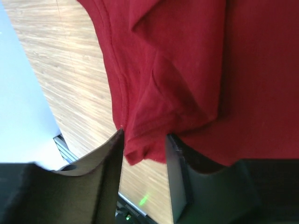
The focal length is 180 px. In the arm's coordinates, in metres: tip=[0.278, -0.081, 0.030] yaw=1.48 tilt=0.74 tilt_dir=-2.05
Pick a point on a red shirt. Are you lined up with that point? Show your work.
Red shirt: at (187, 60)
Spot straight below the gripper: (145, 135)
Error right in the image ≈ 0.029 m
Error up in the image ≈ 0.069 m
Image right, in the arm's axes = (cos(yaw), sin(yaw)) = (cos(1.48), sin(1.48)) = (0.091, 0.996)
Image up, in the arm's axes = (-sin(yaw), cos(yaw)) = (-0.996, 0.091)
Move = error right × image right + error up × image up = 0.029 × (0.091, 0.996) + 0.069 × (-0.996, 0.091) = (-0.066, 0.035) m
New position = tip + move = (0.278, -0.081) + (-0.066, 0.035) = (0.212, -0.046) m
Distance to move = √((-0.066)² + 0.035²) = 0.075 m
Lined up (within 0.02 m)? 0.075 ≥ 0.02, so no
